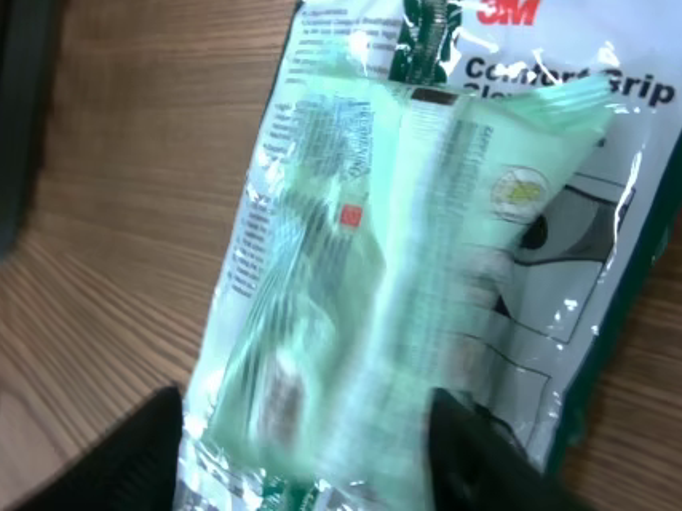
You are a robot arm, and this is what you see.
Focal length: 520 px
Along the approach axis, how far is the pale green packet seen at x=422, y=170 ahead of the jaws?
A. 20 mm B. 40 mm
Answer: B
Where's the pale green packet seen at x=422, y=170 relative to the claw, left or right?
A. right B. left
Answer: A
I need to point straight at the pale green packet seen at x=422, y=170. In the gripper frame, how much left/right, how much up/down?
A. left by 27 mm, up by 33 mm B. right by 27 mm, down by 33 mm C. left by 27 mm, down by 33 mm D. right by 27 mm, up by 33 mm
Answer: D
